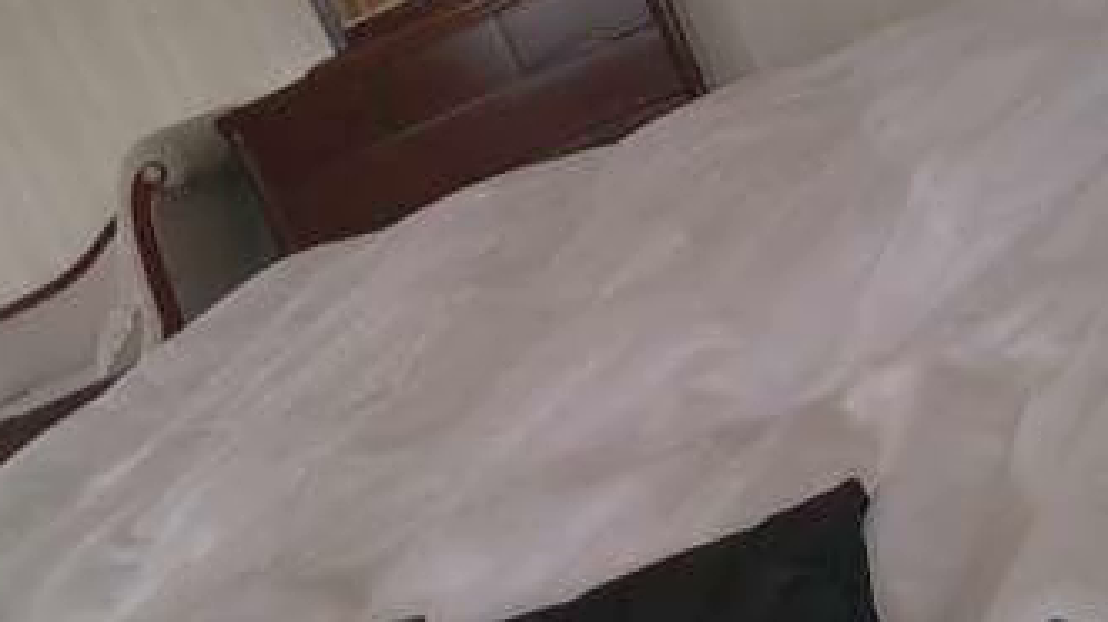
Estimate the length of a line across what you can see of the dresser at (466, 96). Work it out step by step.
Physical size ≈ 114.5 cm
Edge pixels: (256, 187), (672, 9)
Size in pixels = √((672 − 256)² + (187 − 9)²) = 452 px
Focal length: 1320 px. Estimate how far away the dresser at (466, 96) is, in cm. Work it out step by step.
Distance from the camera = focal length × physical size / size in pixels = 1320 × 114.5 / 452 = 334.4 cm
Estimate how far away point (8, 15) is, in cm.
368.4
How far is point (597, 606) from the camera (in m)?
0.457
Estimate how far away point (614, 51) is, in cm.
319.3
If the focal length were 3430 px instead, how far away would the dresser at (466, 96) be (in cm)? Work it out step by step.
Distance from the camera = focal length × physical size / size in pixels = 3430 × 114.5 / 452 = 868.9 cm
